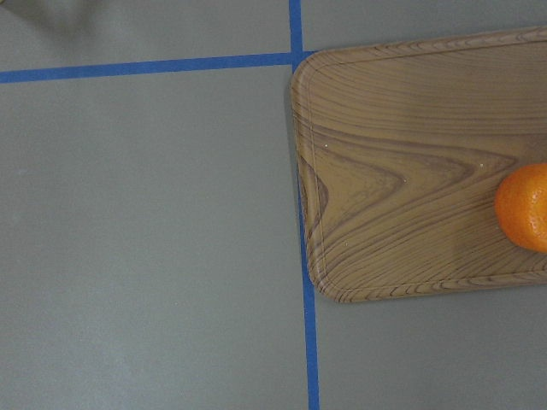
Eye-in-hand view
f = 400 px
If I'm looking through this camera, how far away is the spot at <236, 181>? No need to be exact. ~349 mm
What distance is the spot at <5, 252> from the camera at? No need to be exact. ~360 mm
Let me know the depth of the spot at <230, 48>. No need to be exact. ~338 mm
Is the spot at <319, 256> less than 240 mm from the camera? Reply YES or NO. NO
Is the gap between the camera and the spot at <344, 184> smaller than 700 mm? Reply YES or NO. YES
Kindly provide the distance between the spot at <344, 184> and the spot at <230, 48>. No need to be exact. ~150 mm
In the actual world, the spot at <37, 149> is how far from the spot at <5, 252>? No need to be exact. ~99 mm
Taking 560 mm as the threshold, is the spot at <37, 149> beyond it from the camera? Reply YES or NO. NO
